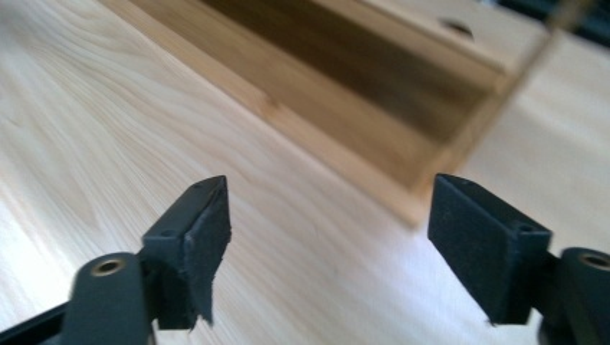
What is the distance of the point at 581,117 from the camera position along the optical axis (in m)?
0.279

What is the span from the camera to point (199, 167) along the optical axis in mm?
259

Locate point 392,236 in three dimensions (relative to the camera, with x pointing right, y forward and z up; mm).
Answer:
(64, 228, -47)

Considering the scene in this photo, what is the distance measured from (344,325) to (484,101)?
23.1 centimetres

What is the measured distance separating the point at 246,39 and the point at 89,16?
0.201 meters

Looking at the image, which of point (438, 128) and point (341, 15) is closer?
point (438, 128)

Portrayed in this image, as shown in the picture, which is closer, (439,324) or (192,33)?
(439,324)

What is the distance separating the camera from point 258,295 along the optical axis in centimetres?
20.8

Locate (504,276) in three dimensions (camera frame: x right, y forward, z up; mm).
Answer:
(44, 69, -23)

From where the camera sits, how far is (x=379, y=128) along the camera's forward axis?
0.890 ft

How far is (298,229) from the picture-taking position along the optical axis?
23.1 centimetres

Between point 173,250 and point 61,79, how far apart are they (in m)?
0.351

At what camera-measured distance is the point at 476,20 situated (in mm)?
354

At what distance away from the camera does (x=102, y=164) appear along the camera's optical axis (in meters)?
0.262

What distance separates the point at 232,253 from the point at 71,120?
0.207 metres

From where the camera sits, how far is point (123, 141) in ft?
0.899

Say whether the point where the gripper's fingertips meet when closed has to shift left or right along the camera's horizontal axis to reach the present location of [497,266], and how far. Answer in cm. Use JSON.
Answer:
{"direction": "right", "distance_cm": 3.5}

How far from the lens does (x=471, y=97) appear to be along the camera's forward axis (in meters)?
0.289

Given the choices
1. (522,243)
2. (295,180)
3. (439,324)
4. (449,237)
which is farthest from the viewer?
(295,180)

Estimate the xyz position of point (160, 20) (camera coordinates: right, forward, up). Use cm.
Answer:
(-16.5, 35.6, 17.4)

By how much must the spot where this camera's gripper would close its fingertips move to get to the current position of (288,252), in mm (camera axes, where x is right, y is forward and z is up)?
(-20, 110, -50)

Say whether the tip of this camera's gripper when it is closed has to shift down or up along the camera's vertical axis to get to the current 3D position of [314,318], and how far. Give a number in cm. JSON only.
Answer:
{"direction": "down", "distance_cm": 8.7}

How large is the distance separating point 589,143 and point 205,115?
33.6 cm

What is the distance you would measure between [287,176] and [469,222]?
184 mm

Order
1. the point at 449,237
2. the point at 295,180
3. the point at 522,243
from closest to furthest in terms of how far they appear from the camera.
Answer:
the point at 522,243 < the point at 449,237 < the point at 295,180

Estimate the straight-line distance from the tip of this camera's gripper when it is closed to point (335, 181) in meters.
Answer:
0.140

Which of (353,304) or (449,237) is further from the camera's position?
(353,304)
